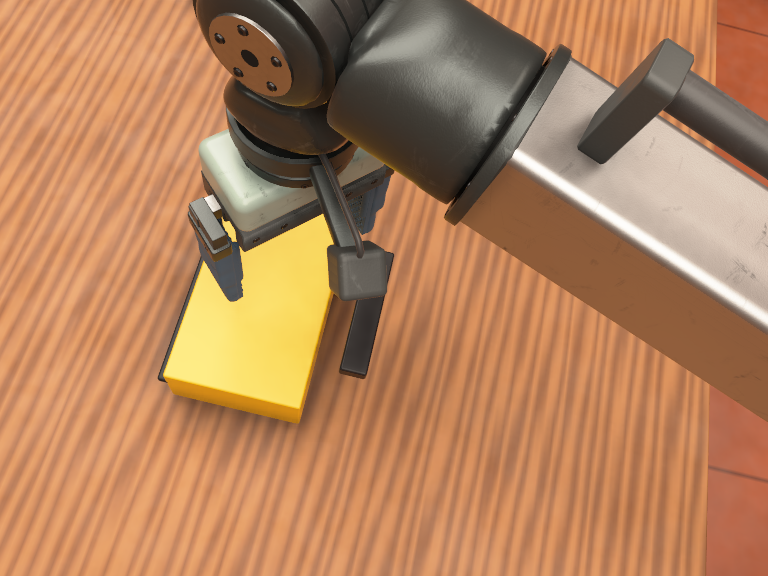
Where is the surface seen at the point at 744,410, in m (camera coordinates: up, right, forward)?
(-0.253, 0.746, 1.475)

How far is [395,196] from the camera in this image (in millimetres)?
642

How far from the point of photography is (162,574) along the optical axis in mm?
498

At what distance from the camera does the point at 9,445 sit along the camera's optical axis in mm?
518

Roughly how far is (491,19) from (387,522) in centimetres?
37.9

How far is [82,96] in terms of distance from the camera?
25.27 inches

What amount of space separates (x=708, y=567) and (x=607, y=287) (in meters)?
1.283

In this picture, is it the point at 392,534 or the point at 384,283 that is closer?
the point at 384,283

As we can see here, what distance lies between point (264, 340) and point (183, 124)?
0.241 metres

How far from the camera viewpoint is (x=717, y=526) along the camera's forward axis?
137.3cm

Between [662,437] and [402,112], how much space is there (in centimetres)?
43.0

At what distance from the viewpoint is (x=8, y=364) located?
0.541m

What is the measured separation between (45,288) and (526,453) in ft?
1.325

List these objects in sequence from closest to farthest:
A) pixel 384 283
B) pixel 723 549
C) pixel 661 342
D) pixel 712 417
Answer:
pixel 661 342
pixel 384 283
pixel 723 549
pixel 712 417

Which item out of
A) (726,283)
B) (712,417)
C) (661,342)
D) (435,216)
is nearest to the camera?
(726,283)

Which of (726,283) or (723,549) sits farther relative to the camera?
(723,549)

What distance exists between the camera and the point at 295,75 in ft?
0.906

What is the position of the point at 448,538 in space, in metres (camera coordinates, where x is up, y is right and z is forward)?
(-0.187, 0.048, 0.531)

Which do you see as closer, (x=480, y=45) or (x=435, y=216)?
(x=480, y=45)

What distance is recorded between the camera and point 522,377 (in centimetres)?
58.9

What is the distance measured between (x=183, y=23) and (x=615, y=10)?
1.482 ft

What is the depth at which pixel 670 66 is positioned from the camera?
22.6cm

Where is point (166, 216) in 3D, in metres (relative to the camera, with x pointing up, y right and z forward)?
(0.061, -0.185, 0.606)
